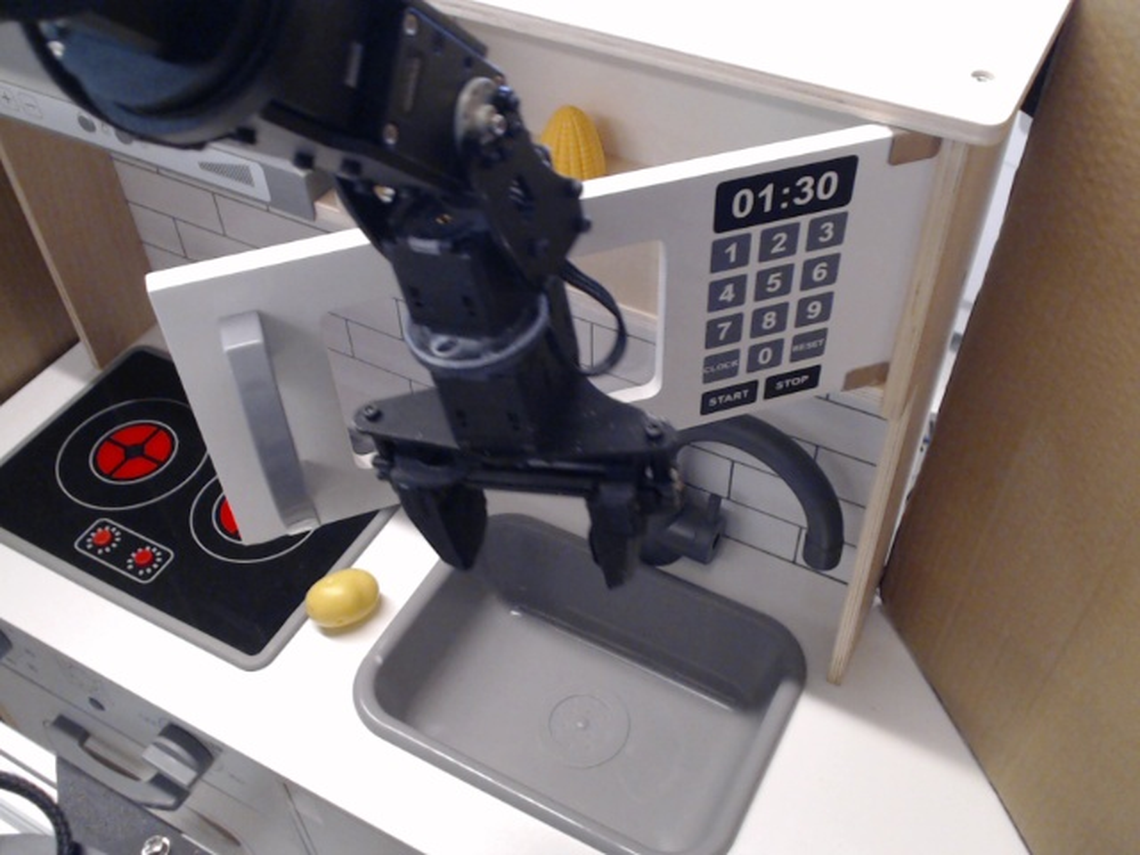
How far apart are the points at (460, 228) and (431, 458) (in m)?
0.103
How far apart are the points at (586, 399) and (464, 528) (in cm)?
7.1
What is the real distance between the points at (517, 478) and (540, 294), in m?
0.078
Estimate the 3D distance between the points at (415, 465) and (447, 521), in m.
0.024
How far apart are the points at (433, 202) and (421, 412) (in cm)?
8.3
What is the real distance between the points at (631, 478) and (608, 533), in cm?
2.1
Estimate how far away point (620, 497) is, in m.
0.323
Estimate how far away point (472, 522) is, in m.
0.378
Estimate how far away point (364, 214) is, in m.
0.275
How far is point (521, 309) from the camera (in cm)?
29.1
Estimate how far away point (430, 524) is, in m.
0.357
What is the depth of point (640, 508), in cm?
33.6
